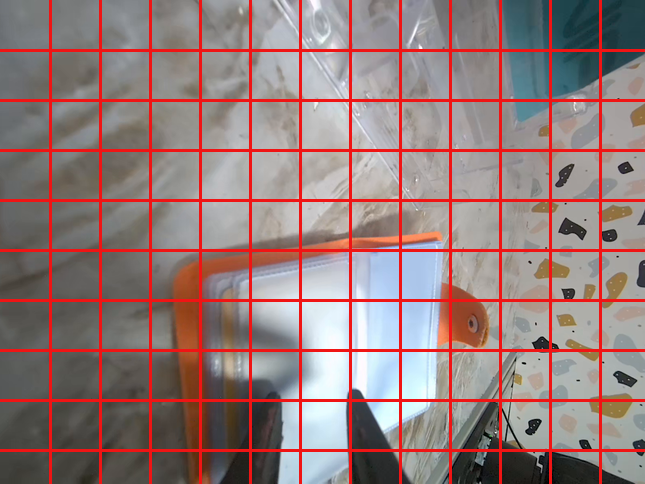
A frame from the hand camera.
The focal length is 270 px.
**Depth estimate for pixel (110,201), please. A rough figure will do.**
Roughly 0.06 m

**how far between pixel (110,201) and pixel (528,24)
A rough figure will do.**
Roughly 0.17 m

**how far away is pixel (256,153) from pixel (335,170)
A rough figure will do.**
Roughly 0.04 m

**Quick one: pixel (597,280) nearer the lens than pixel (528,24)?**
No

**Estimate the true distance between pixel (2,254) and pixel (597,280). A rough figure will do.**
Roughly 0.78 m

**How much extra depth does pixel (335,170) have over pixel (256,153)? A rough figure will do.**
Roughly 0.03 m

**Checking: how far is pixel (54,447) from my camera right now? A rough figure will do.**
Roughly 0.06 m

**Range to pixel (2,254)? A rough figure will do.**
Roughly 0.05 m

